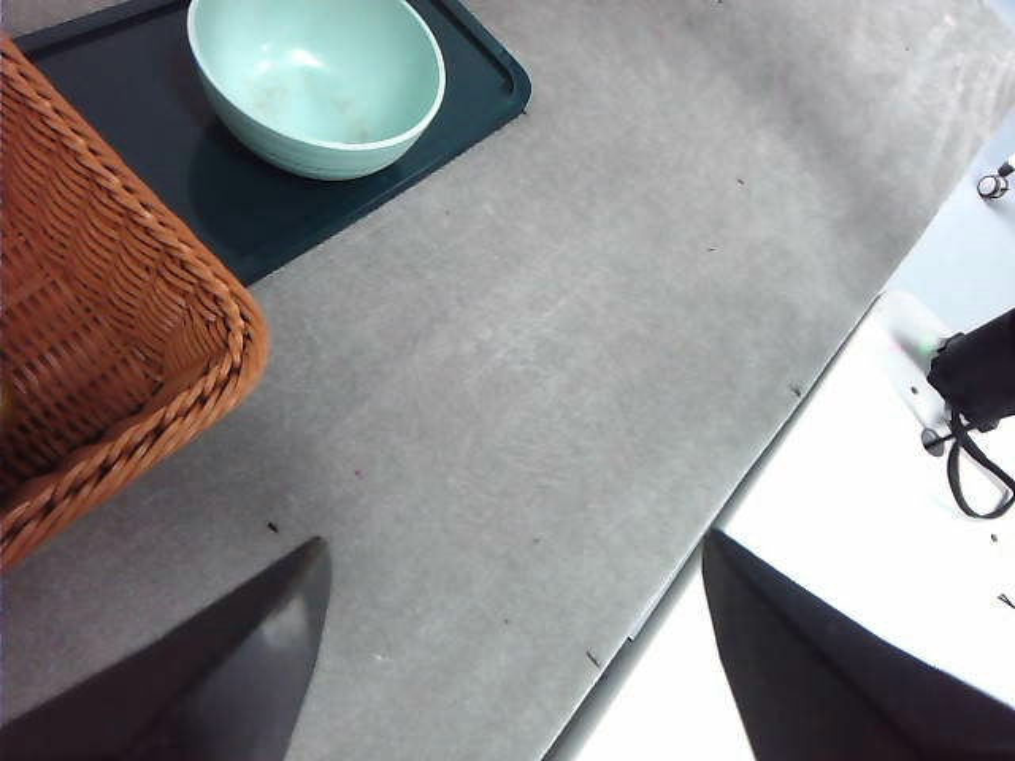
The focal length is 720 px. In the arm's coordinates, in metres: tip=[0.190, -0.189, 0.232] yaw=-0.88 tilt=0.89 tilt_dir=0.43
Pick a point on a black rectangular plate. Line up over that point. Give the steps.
Black rectangular plate: at (474, 78)
Going straight down, the gripper lands at: (367, 684)
Gap right in the picture ≈ 0.030 m
Gap up in the picture ≈ 0.354 m
Picture right, in the arm's axes = (cos(yaw), sin(yaw)) = (cos(-0.88), sin(-0.88)) = (0.637, -0.771)
Picture up, in the arm's axes = (-sin(yaw), cos(yaw)) = (0.771, 0.637)
Move = gap right · picture right + gap up · picture up = 0.030 · (0.637, -0.771) + 0.354 · (0.771, 0.637) = (0.292, 0.202) m
Goal = tip + move = (0.190, -0.189) + (0.292, 0.202) = (0.482, 0.013) m
Length of the move = √(0.292² + 0.202²) = 0.355 m
Lined up already (within 0.02 m)? 0.355 ≥ 0.02, so no
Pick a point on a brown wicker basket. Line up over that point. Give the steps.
Brown wicker basket: at (94, 317)
Going straight down, the gripper lands at: (367, 684)
Gap right in the picture ≈ -0.132 m
Gap up in the picture ≈ 0.139 m
Picture right, in the arm's axes = (cos(yaw), sin(yaw)) = (cos(-0.88), sin(-0.88)) = (0.637, -0.771)
Picture up, in the arm's axes = (-sin(yaw), cos(yaw)) = (0.771, 0.637)
Move = gap right · picture right + gap up · picture up = -0.132 · (0.637, -0.771) + 0.139 · (0.771, 0.637) = (0.023, 0.190) m
Goal = tip + move = (0.190, -0.189) + (0.023, 0.190) = (0.213, 0.001) m
Length of the move = √(0.023² + 0.190²) = 0.191 m
Lined up already (within 0.02 m)? 0.191 ≥ 0.02, so no
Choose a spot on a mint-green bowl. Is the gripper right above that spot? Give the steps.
Mint-green bowl: at (317, 87)
Going straight down, the gripper lands at: (367, 684)
Gap right in the picture ≈ -0.060 m
Gap up in the picture ≈ 0.305 m
Picture right, in the arm's axes = (cos(yaw), sin(yaw)) = (cos(-0.88), sin(-0.88)) = (0.637, -0.771)
Picture up, in the arm's axes = (-sin(yaw), cos(yaw)) = (0.771, 0.637)
Move = gap right · picture right + gap up · picture up = -0.060 · (0.637, -0.771) + 0.305 · (0.771, 0.637) = (0.197, 0.241) m
Goal = tip + move = (0.190, -0.189) + (0.197, 0.241) = (0.387, 0.052) m
Length of the move = √(0.197² + 0.241²) = 0.311 m
Lined up (within 0.02 m)? 0.311 ≥ 0.02, so no
